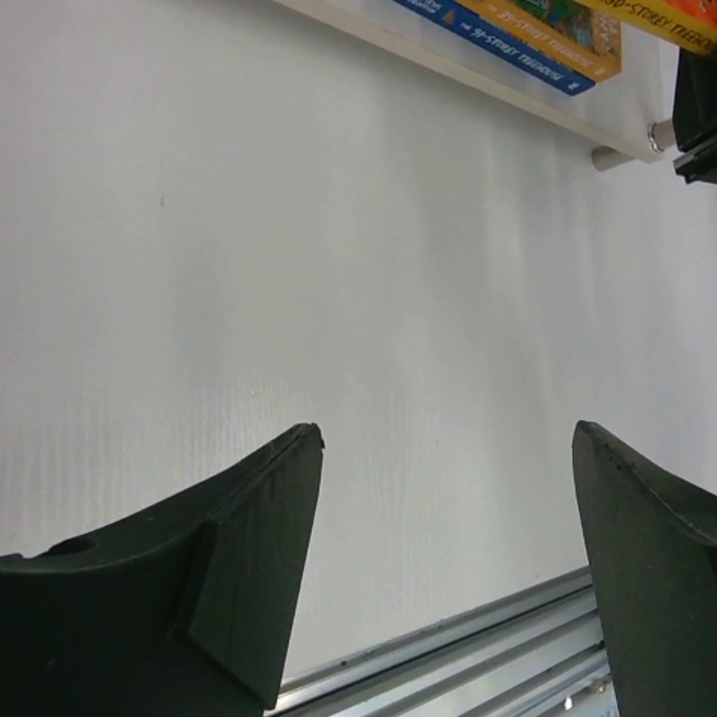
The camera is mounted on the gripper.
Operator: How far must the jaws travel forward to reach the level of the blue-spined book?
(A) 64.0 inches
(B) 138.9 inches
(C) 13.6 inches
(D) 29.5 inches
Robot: (C) 13.6 inches
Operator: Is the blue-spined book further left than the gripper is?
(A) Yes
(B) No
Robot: (B) No
